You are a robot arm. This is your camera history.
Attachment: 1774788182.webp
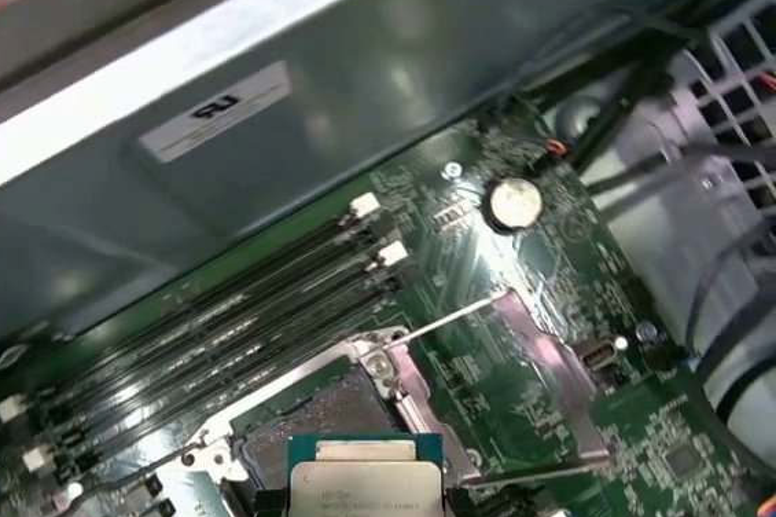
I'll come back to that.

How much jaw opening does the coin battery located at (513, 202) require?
About 2.5 centimeters.

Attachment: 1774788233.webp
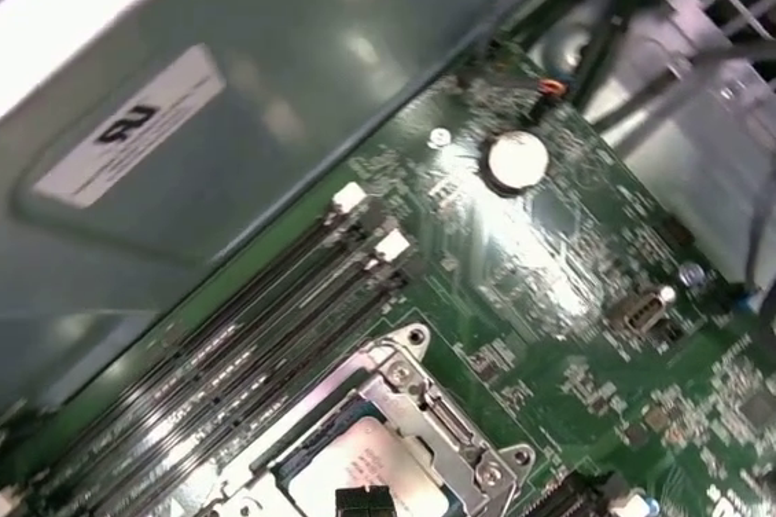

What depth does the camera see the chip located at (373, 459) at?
About 18.1 centimeters.

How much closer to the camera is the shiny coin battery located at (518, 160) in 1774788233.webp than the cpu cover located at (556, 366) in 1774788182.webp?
3.0 centimeters.

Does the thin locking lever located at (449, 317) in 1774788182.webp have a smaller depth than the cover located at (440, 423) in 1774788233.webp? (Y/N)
N.

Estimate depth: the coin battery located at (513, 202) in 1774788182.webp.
About 21.1 centimeters.

